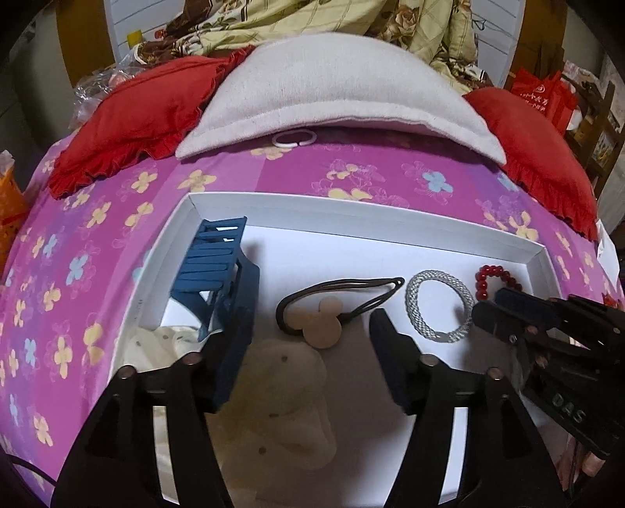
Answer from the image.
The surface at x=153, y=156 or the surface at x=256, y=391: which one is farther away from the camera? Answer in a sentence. The surface at x=153, y=156 is the more distant one.
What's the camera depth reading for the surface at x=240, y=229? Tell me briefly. Somewhere near 13 centimeters.
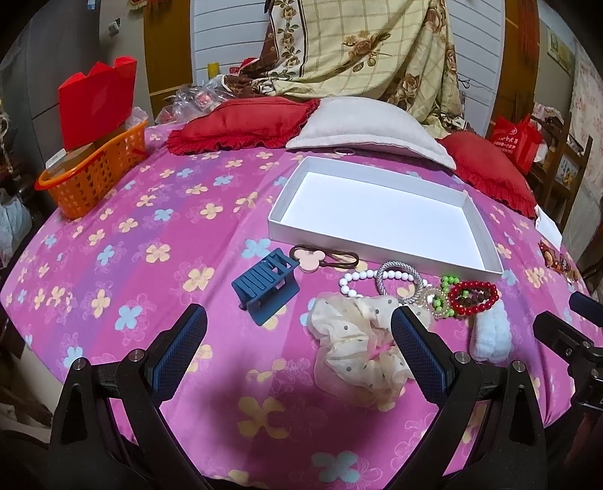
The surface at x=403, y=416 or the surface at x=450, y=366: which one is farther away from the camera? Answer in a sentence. The surface at x=403, y=416 is the more distant one.
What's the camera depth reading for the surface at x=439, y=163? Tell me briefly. Somewhere near 47 centimeters.
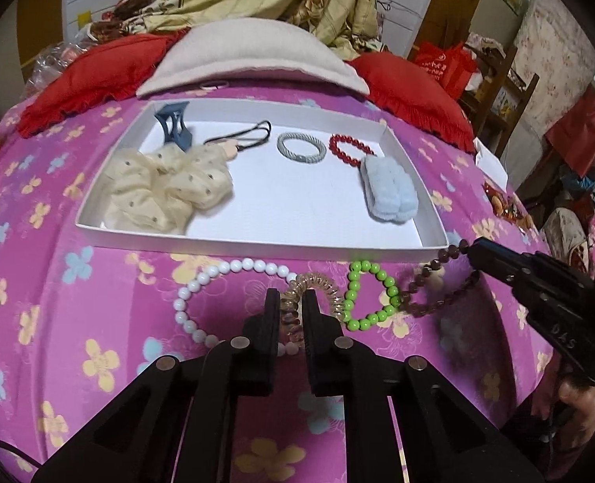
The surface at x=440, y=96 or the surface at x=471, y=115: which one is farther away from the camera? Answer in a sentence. The surface at x=471, y=115 is the more distant one.
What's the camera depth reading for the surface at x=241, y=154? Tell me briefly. Somewhere near 25 centimeters.
